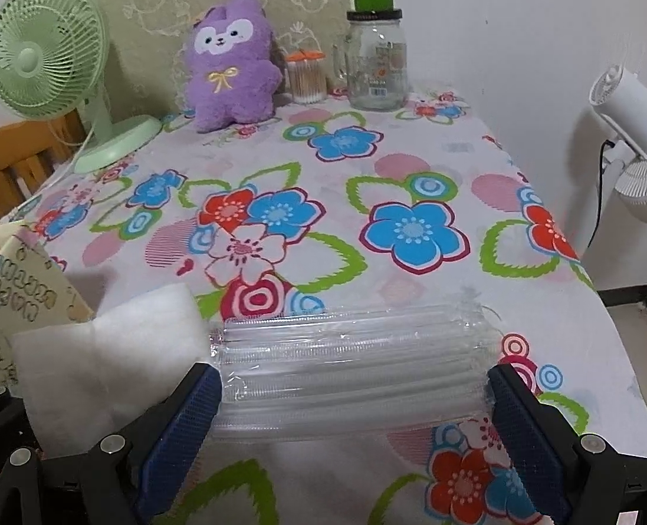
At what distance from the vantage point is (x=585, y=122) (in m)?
0.55

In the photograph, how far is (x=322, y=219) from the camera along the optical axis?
28.9 cm

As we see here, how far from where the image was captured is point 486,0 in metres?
0.43

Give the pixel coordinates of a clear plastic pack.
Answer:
(356,373)

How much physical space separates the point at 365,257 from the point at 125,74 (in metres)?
0.61

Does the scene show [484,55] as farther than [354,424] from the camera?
Yes

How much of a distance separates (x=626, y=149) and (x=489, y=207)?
1.376 ft

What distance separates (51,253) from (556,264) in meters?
0.48

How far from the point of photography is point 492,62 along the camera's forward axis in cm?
51.1

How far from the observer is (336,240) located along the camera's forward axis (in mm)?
269

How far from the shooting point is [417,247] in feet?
0.83

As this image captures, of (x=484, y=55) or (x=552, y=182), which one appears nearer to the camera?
(x=484, y=55)

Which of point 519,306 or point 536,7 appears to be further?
point 536,7

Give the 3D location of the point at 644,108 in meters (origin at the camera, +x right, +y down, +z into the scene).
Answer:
(0.489, -0.247, 0.356)

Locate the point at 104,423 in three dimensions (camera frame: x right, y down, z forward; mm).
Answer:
(-86, 61, 112)

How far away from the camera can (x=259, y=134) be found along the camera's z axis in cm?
44.3

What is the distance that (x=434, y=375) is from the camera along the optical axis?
11.1 centimetres

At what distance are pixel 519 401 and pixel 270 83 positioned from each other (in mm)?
495
